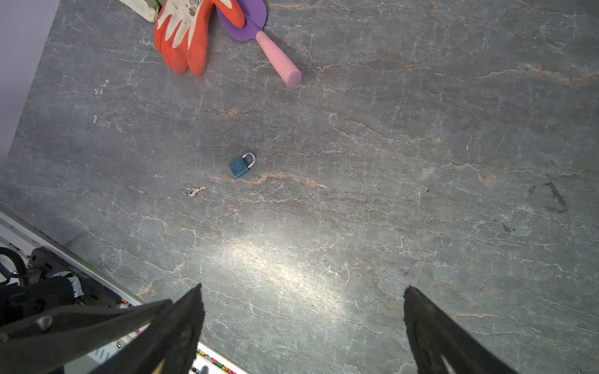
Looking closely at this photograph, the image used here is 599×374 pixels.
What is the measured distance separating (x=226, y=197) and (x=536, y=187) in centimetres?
43.7

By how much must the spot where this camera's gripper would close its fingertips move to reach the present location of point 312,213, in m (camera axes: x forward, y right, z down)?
(0.226, 0.015, -0.003)

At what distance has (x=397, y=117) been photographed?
0.997 ft

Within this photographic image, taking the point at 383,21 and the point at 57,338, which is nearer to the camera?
the point at 57,338

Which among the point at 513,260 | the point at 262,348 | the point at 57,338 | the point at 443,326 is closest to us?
the point at 443,326

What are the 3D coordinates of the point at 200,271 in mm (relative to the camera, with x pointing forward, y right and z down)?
(348, -170, 143)

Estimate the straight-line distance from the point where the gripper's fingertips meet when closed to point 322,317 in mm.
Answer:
266

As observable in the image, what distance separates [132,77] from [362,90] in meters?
0.400

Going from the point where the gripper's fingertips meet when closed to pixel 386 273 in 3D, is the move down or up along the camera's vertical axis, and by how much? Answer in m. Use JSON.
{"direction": "down", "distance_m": 0.075}

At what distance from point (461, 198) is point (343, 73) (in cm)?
23.7

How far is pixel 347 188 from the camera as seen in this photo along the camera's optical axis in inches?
12.33

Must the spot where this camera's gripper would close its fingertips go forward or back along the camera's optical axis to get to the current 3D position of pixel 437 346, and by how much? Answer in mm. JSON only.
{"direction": "back", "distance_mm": 27}

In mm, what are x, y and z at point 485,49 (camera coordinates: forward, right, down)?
(288, 250, -168)

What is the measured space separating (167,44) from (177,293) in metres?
0.383

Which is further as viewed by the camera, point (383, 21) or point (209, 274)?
point (209, 274)

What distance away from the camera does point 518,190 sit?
0.279 meters

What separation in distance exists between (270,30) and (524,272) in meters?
0.486

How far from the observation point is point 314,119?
32.2cm

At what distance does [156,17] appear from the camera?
36.0cm

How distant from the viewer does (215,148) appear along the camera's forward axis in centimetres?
34.7

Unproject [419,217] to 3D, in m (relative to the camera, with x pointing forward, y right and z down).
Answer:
(0.297, 0.165, 0.049)

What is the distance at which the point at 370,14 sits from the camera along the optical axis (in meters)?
0.312

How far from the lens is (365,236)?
30.8 centimetres

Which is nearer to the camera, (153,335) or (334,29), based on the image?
(153,335)

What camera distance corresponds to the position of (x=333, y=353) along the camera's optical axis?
0.313 m

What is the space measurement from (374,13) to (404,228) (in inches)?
11.76

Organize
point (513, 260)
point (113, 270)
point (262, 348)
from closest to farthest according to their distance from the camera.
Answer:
1. point (513, 260)
2. point (262, 348)
3. point (113, 270)
